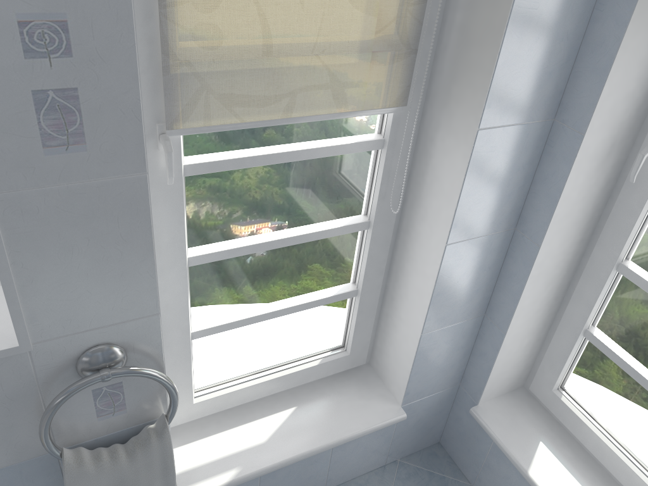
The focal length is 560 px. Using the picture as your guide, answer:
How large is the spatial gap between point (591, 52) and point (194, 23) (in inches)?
35.3

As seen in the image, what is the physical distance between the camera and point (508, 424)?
187cm

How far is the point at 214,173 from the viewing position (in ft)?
4.23

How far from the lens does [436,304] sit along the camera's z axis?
164cm

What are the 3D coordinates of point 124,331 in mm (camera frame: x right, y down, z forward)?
(-413, 184, 1164)

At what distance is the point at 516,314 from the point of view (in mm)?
1690

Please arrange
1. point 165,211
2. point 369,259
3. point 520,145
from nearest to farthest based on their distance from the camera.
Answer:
point 165,211 < point 520,145 < point 369,259

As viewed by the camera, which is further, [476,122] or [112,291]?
[476,122]

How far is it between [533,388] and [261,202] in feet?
3.94

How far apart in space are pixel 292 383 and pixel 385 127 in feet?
2.94

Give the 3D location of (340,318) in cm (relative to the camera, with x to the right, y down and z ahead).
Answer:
(5, 24, 180)

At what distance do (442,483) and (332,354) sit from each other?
655 millimetres

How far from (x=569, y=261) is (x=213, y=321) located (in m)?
1.05

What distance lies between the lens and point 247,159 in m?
1.30

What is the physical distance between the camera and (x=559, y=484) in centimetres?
170

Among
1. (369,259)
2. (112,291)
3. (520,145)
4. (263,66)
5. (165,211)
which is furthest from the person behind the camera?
(369,259)

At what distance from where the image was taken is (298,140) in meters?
1.35

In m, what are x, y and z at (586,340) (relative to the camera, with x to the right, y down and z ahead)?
(0.81, 0.30, 1.72)

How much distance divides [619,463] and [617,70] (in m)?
1.15

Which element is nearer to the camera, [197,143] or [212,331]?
[197,143]

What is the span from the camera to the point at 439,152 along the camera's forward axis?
1.45 meters

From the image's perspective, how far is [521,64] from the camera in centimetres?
126

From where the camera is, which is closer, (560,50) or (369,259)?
(560,50)
